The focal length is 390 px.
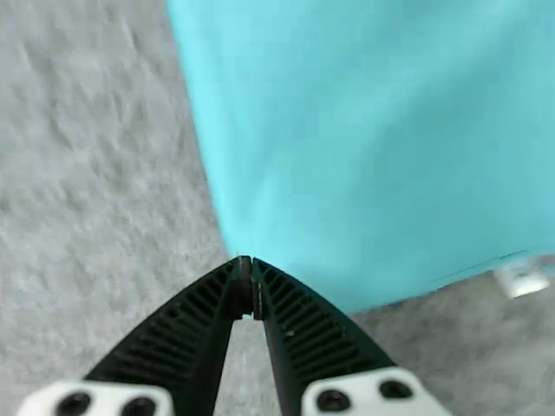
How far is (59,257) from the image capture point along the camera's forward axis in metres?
0.185

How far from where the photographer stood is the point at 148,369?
0.269 ft

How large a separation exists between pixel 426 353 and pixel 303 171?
4.39 inches

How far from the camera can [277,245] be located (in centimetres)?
17.6

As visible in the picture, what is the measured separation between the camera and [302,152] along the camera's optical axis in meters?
0.178

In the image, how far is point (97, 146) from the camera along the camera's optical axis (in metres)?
0.178

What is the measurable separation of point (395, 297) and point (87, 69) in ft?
0.562

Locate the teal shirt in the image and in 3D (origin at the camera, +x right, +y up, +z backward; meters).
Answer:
(364, 131), at (0.044, 0.032, -0.177)

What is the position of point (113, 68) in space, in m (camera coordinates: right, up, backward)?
(-0.067, 0.059, -0.173)

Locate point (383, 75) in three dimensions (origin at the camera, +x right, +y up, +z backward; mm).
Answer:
(51, 56, -174)

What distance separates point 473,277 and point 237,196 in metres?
0.123

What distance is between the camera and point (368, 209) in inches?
6.97

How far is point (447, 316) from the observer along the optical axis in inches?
7.71

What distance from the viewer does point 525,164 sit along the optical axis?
17.9cm

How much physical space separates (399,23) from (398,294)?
0.392 feet
